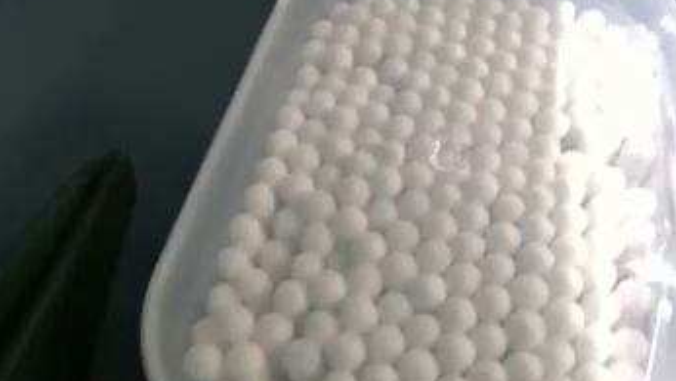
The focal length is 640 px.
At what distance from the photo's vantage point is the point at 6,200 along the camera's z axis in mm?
185

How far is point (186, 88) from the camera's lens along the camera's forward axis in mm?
198

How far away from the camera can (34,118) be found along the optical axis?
0.201m

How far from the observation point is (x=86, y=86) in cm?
20.5

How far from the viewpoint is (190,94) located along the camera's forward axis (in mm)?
196

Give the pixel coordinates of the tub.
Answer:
[436, 235]

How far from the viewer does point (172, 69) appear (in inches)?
8.03

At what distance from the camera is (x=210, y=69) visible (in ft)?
0.662

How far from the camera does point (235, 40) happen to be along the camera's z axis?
0.208m
